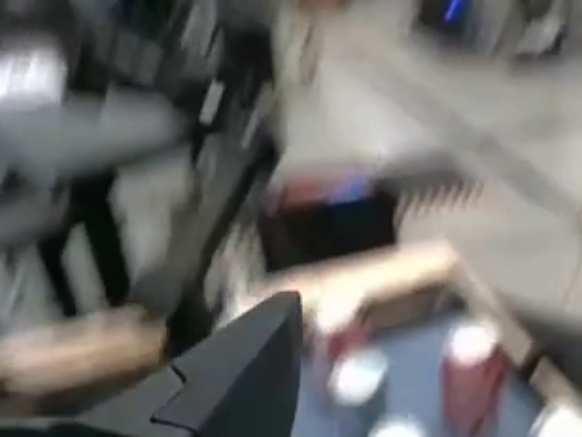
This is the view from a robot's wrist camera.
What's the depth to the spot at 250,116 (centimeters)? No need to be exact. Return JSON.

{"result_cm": 85}

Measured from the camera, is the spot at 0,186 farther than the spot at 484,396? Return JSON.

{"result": true}

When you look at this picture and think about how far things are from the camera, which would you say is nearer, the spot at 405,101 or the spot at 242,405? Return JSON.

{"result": "spot at 242,405"}

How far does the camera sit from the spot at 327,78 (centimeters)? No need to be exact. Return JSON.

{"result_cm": 481}

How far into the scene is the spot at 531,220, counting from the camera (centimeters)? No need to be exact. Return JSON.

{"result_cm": 267}

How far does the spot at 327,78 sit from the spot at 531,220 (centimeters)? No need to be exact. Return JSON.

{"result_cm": 254}

